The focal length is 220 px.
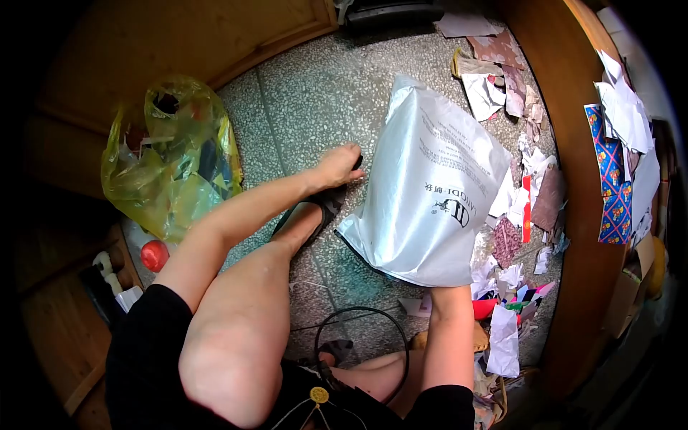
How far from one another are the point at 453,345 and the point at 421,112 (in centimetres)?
41.7

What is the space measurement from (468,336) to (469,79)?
576 millimetres

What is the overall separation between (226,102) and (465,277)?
657 mm

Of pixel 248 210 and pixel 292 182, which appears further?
pixel 292 182

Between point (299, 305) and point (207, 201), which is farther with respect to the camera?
point (299, 305)

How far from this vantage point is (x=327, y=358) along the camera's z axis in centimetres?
56.3

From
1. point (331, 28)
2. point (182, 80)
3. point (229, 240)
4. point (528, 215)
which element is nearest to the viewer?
point (229, 240)

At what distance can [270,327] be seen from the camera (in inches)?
7.26

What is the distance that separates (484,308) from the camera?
525 millimetres

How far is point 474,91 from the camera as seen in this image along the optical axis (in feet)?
1.409

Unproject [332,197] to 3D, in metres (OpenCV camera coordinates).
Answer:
(-0.034, -0.057, 0.483)

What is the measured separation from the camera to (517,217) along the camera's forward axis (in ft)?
1.671

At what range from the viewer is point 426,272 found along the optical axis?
273 millimetres

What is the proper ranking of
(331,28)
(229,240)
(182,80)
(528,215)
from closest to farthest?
1. (229,240)
2. (182,80)
3. (331,28)
4. (528,215)

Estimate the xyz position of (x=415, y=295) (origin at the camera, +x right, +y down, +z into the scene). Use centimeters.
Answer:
(18.7, 20.0, 56.8)

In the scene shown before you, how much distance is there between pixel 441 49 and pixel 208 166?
2.221ft

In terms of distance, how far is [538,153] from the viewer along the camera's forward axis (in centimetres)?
45.3

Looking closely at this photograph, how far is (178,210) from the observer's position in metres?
0.457

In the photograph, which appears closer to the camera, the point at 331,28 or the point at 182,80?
the point at 182,80

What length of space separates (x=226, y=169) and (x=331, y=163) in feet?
0.852

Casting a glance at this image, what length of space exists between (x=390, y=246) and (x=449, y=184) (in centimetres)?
16.2

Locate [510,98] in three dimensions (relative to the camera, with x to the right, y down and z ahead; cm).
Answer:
(45.0, -34.5, 41.2)

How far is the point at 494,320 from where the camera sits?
49.5 centimetres
